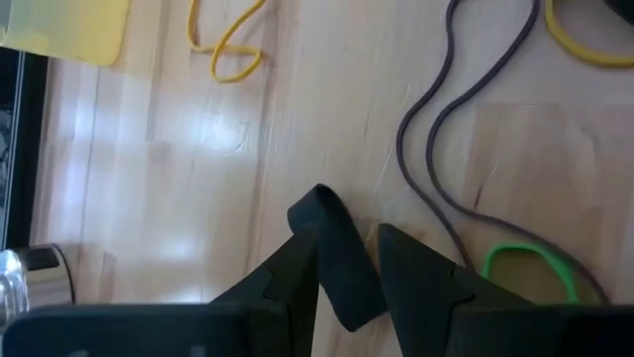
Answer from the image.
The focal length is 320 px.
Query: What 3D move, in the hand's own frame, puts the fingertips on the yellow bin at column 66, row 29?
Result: Left 19.3 centimetres, then up 8.0 centimetres, then forward 15.5 centimetres.
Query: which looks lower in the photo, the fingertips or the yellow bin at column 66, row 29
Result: The fingertips.
